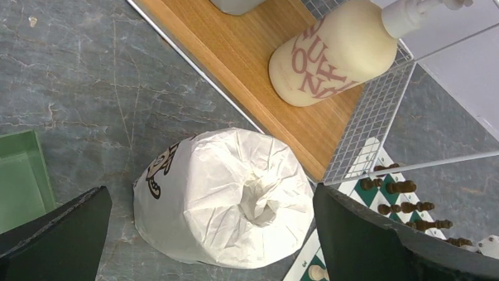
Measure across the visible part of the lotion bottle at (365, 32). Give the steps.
Real size ≈ 7.2 cm
Edges: (345, 3), (389, 67)
Size in pixels = sqrt((389 - 345)^2 + (67 - 3)^2) = 78 px
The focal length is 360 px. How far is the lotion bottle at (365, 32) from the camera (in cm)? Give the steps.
Distance from the camera = focal length * real size / size in pixels = 360 * 7.2 / 78 = 33.2 cm
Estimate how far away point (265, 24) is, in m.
0.426
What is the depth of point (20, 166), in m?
0.273
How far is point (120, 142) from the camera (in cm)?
32.1
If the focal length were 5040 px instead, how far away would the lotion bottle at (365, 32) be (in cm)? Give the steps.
Distance from the camera = focal length * real size / size in pixels = 5040 * 7.2 / 78 = 465.2 cm
